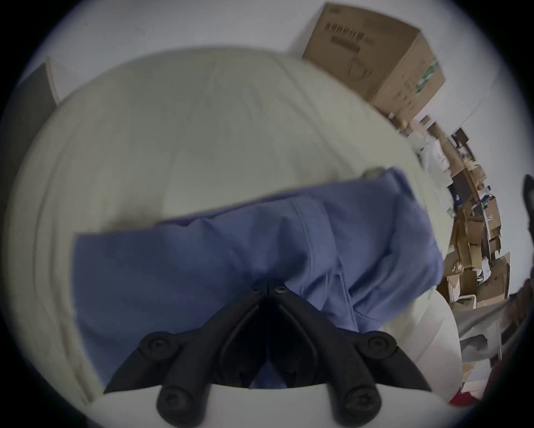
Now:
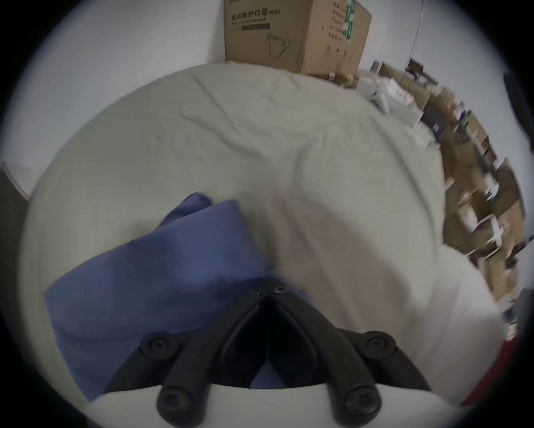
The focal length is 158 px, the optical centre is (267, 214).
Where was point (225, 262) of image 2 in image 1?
[330, 231]
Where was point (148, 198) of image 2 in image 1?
[249, 145]
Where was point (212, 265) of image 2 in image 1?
[321, 230]
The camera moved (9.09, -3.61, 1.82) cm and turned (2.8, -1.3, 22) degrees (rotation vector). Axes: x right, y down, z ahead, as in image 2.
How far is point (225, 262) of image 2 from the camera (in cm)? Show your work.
Match in image 1: (330, 231)
Lens distortion: small
With the camera's turn undone = (330, 231) rotated by (-2.8, 1.3, -22) degrees = (338, 213)
Parallax in x = 338 - 225 = 113 px
Pixels from centre = 338 - 267 = 71 px
Depth = (focal length * move right - pixels from centre * move ahead) / parallax = (158 * 9.09 - 71 * 1.82) / 113 = (1436.22 - 129.22) / 113 = 1307 / 113 = 11.6 cm
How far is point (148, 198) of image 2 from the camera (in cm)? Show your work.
Match in image 1: (249, 145)
Lens distortion: too large to triangulate
Depth ~ 14.1 cm
